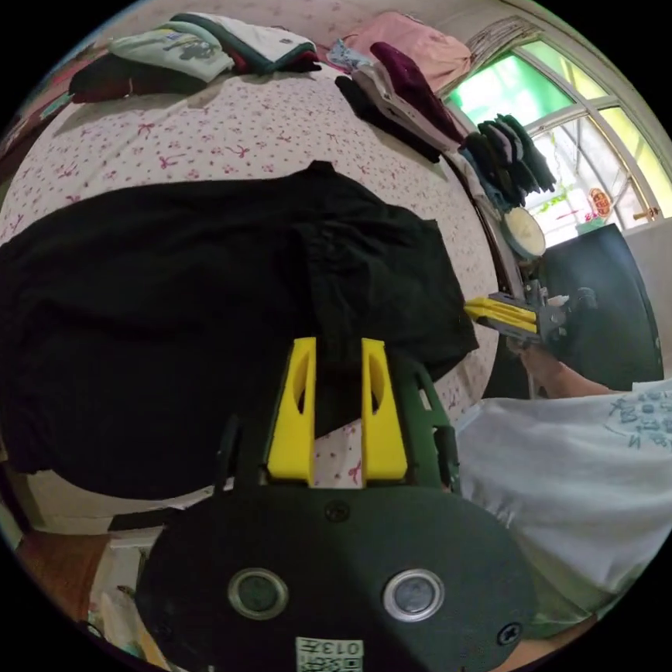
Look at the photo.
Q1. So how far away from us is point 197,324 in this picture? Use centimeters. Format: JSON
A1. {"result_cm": 17.5}

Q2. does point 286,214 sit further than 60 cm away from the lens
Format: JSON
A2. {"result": false}

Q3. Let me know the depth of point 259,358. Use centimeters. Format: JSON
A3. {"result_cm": 20.1}

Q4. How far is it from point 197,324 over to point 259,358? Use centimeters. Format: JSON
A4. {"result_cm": 6.7}

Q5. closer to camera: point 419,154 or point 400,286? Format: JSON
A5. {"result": "point 400,286"}

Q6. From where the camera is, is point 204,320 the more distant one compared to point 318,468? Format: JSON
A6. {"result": false}

